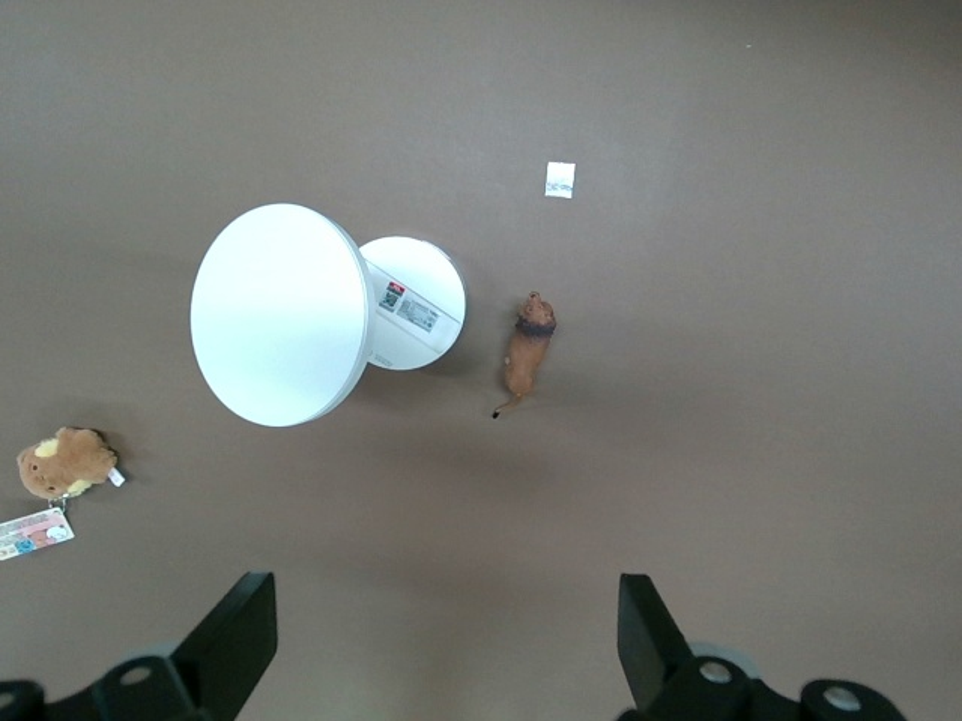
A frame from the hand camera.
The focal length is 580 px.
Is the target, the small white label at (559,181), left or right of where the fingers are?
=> Hmm, right.
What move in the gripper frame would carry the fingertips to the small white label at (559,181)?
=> You'd move 0.076 m right, 0.197 m up and 0.375 m forward.
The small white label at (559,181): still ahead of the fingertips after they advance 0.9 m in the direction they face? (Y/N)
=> N
